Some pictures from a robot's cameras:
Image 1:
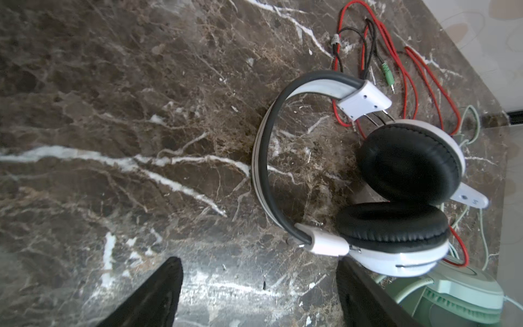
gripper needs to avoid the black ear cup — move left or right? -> left
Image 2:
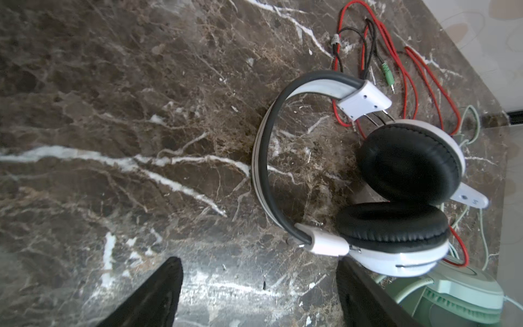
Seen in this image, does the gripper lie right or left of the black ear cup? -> left
